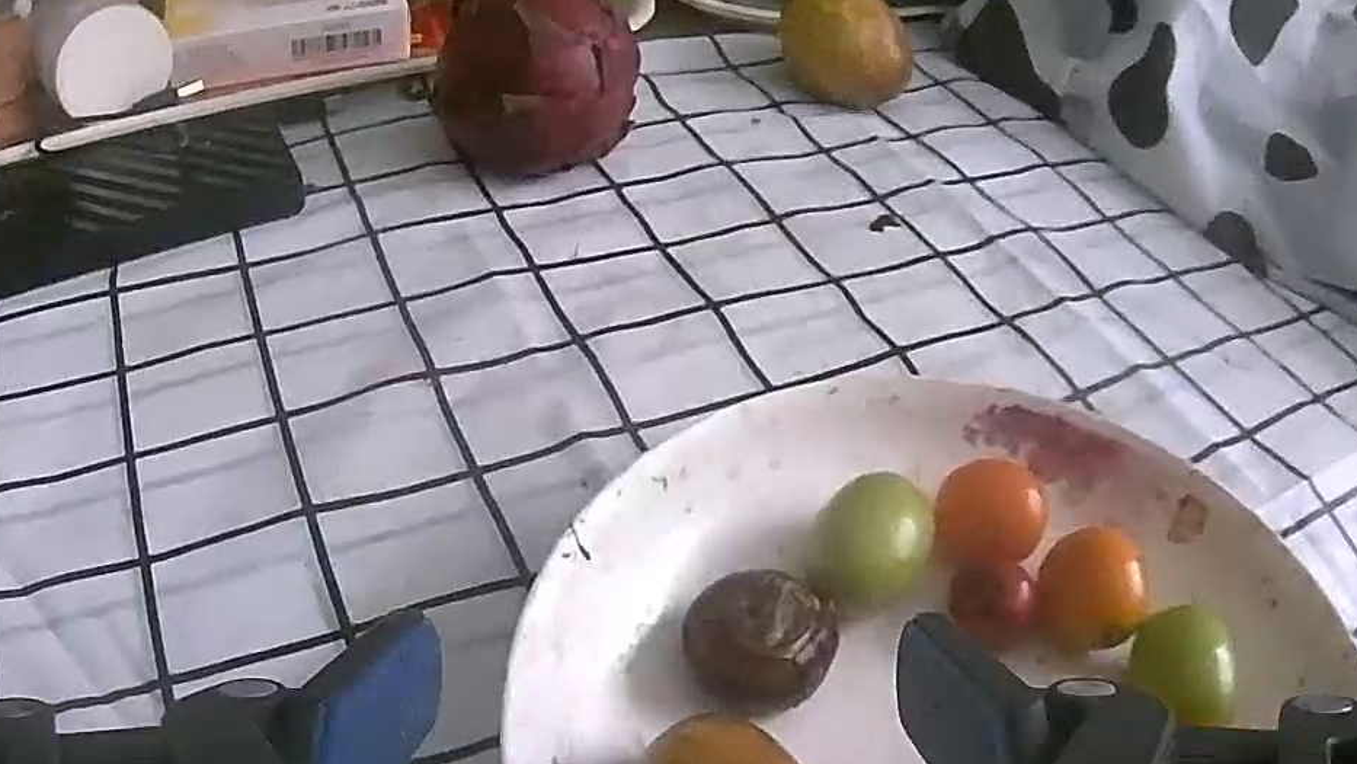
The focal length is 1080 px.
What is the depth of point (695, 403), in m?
0.317
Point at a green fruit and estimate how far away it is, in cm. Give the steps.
Pixel: (869, 549)
Endpoints: (823, 509), (920, 574)
Apparent span = sqrt((920 - 823)^2 + (574 - 509)^2) = 117 px
Physical span ≈ 2.8 cm
Distance from the camera = focal length * physical span / apparent span = 1080 * 2.8 / 117 = 25.8 cm
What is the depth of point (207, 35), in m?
0.413
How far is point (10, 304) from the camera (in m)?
0.325
